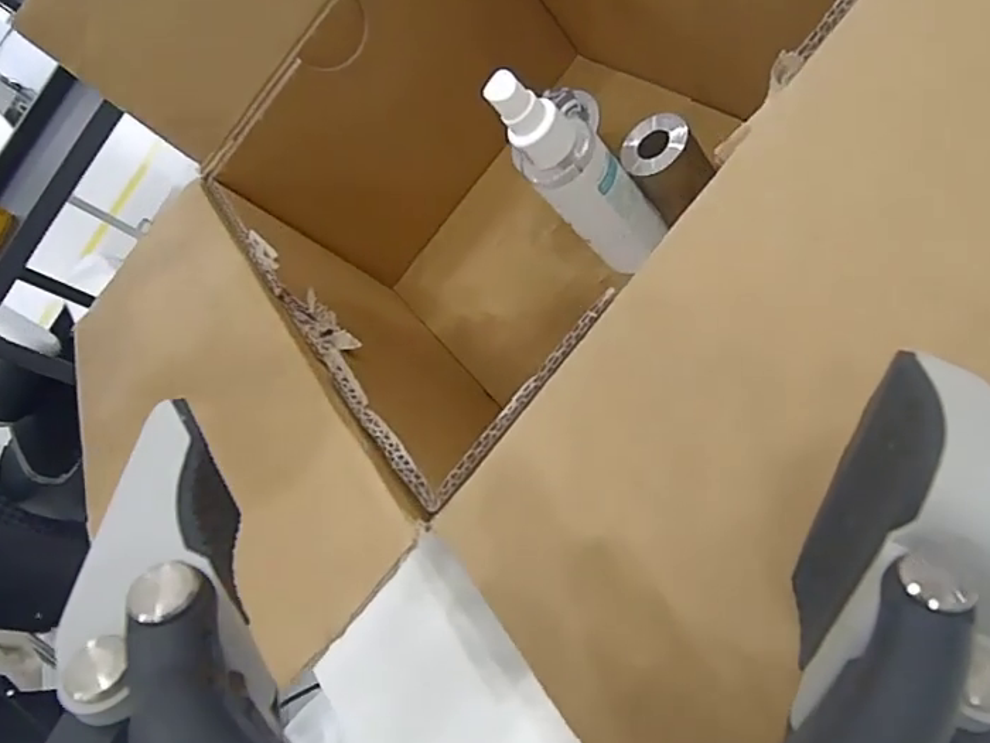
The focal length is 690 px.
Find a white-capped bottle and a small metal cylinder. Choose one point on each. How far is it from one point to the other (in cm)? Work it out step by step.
White-capped bottle: at (566, 162), depth ~ 32.6 cm
Small metal cylinder: at (661, 152), depth ~ 37.1 cm
Offset in the image plane ~ 5.4 cm
Depth offset = 37.1 - 32.6 = 4.5 cm
Distance = sqrt(offset in the image plane**2 + depth offset**2) = sqrt(5.4**2 + 4.5**2) = 7.0 cm
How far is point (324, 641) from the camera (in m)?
0.202
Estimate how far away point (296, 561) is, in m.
0.222
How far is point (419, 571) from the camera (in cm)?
40.9
